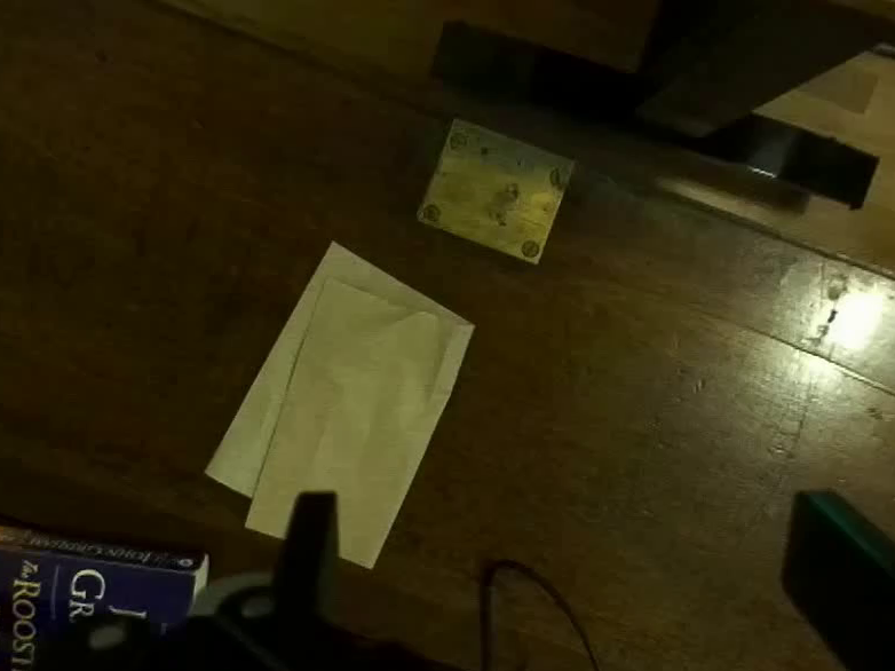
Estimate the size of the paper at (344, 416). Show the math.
True span ≈ 17.8 cm
Endpoints: (279, 536), (414, 290)
Span in pixels = √((414 - 279)² + (536 - 290)²) = 281 px
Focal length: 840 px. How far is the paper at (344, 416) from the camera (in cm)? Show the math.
Depth = focal length × true span / span in pixels = 840 × 17.8 / 281 = 53.2 cm
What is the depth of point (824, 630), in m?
0.147
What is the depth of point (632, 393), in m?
0.531
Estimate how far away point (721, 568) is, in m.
0.547
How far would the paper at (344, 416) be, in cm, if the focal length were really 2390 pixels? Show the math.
Depth = focal length × true span / span in pixels = 2390 × 17.8 / 281 = 151.4 cm
